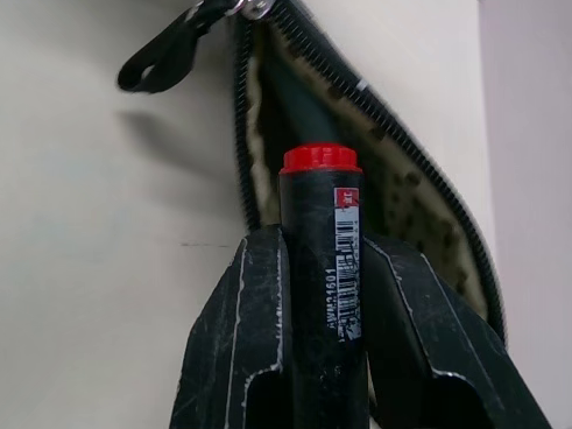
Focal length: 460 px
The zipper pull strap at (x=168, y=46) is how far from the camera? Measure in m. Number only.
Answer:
0.147
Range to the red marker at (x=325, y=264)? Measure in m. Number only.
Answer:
0.087
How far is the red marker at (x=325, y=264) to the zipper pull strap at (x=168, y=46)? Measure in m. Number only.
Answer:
0.100
